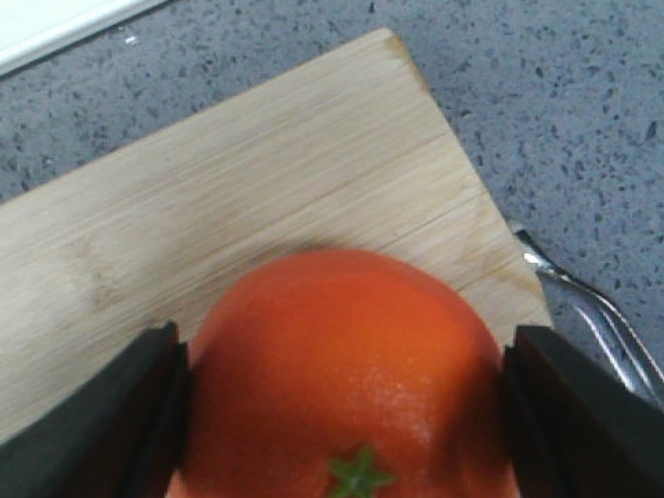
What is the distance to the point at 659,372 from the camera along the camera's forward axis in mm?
186

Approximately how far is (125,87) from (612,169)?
5.58 inches

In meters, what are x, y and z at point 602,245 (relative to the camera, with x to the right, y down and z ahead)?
(0.077, -0.001, 0.193)

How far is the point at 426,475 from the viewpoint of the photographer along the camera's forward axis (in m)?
0.11

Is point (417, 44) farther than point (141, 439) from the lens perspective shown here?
Yes

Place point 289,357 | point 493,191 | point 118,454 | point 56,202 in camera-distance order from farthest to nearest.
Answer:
point 493,191
point 56,202
point 289,357
point 118,454

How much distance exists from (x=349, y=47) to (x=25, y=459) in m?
0.13

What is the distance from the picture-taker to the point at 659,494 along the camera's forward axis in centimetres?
7.0

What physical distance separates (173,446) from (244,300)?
27 millimetres

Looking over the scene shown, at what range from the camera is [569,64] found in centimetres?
20.1

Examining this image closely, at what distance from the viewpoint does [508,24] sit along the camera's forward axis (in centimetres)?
20.1

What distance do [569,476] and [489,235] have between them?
0.09 metres

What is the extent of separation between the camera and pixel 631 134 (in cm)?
19.9

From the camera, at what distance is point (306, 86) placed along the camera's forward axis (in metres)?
0.18

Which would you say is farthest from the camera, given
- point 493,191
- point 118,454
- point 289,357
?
point 493,191

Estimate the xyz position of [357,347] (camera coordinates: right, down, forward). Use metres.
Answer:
(0.004, 0.016, 0.112)

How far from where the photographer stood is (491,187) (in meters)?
0.19

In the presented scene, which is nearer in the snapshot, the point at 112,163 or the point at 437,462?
the point at 437,462

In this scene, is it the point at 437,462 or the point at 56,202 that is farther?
the point at 56,202

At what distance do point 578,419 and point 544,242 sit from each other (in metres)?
0.11

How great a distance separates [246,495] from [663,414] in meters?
0.06

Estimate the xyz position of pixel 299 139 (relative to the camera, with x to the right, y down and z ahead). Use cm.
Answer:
(-0.9, -2.9, 17.6)

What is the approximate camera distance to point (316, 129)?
0.579 feet
